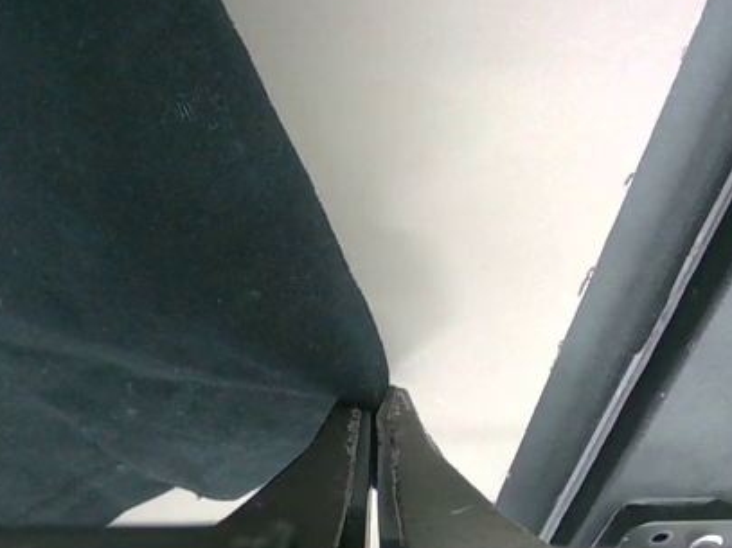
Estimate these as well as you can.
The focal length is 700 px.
Input: Please determine how far apart pixel (18, 450) and the black cloth located at (20, 209) are. (Unit: m) Just the number.
Output: 0.091
Input: Camera-to-black cloth located at (20, 209) range? (Unit: m) Just the number.
Output: 0.151
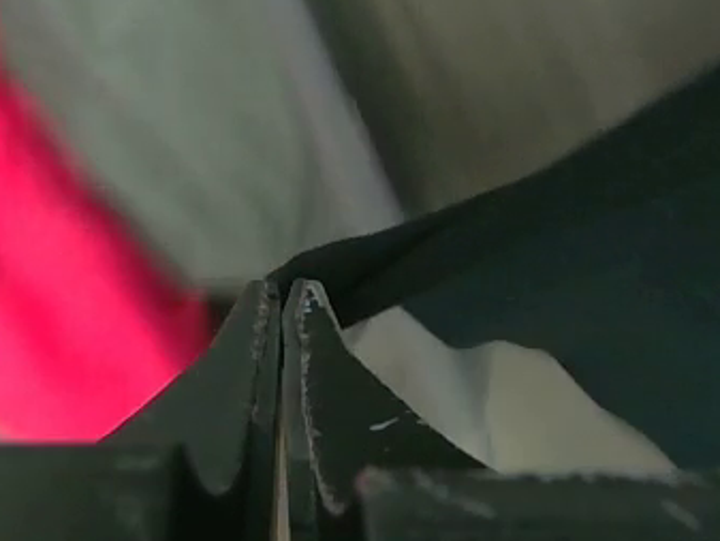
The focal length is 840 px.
Input: Please determine how far apart pixel (451, 328) and pixel (357, 54) are. (Unit: m) Just the number.
Output: 0.096
Input: Camera-to-pixel (86, 270) range? (Unit: m) Just the number.
Output: 0.310
